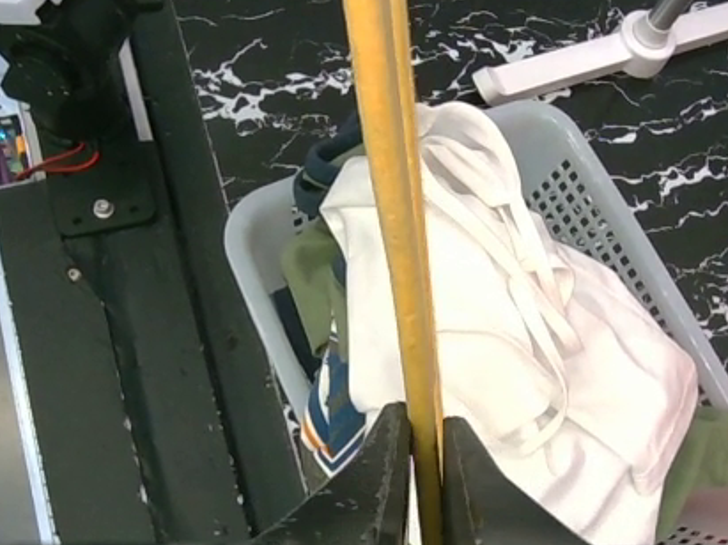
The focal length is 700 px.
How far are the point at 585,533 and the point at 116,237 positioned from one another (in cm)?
51.2

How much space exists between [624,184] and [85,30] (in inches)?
17.27

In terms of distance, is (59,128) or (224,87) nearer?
(59,128)

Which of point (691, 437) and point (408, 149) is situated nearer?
point (408, 149)

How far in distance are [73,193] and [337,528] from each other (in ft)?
1.690

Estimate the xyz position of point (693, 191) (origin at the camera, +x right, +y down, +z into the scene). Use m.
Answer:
(0.304, -0.075, 0.620)

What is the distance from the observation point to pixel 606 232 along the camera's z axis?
489mm

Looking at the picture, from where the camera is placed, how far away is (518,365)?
32.2 cm

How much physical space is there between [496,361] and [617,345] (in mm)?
89

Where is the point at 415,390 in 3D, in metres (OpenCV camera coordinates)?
(0.009, 0.021, 0.124)

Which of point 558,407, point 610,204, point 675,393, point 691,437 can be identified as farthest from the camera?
point 610,204

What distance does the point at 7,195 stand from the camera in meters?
0.543

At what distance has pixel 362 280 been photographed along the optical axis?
0.348 metres

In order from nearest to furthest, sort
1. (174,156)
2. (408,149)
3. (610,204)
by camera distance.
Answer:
1. (408,149)
2. (610,204)
3. (174,156)

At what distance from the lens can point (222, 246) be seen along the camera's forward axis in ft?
1.821

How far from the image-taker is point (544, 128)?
0.505 metres

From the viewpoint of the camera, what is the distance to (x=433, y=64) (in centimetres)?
63.7

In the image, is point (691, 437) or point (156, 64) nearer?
point (691, 437)

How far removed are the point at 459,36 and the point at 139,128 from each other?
0.966ft

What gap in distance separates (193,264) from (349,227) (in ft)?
0.704

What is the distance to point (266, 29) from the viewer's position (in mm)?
631

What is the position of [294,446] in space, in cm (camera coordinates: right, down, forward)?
(-5.0, 12.7, 50.1)

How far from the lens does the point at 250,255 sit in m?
0.438
